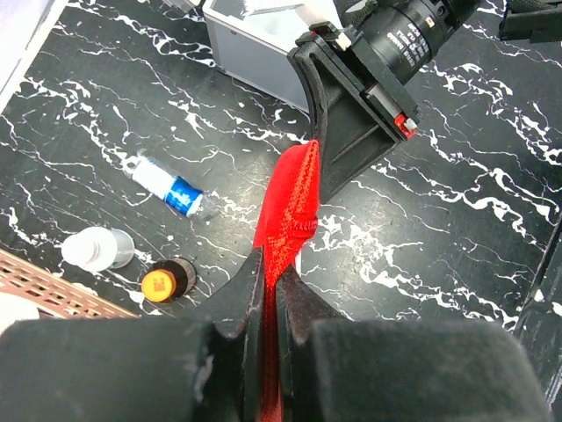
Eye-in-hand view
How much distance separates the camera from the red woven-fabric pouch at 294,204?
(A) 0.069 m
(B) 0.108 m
B
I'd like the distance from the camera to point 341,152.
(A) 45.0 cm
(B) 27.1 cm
B
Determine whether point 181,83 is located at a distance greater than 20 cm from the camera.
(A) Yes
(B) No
A
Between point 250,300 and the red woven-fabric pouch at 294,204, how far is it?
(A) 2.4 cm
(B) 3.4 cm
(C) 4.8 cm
B
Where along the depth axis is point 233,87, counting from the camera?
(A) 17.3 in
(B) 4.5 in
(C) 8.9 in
A
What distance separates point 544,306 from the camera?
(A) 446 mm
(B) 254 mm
A
